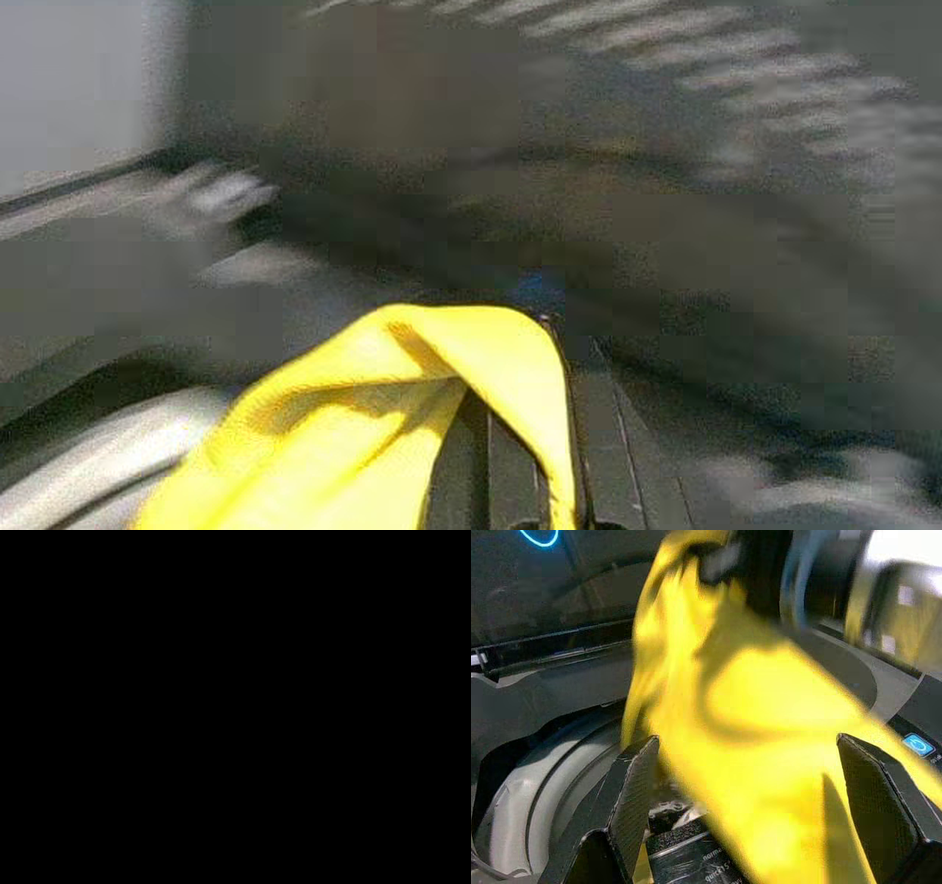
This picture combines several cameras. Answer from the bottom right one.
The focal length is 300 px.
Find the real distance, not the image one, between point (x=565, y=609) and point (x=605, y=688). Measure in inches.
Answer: roughly 4.1 in
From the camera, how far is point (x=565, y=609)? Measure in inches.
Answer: roughly 14.0 in
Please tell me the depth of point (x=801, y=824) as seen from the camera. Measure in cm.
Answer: roughly 10.6 cm
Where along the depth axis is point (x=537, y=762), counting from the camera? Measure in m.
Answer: roughly 0.382 m
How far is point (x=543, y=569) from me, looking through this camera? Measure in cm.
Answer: roughly 32.7 cm
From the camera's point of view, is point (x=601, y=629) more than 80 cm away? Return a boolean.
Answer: false
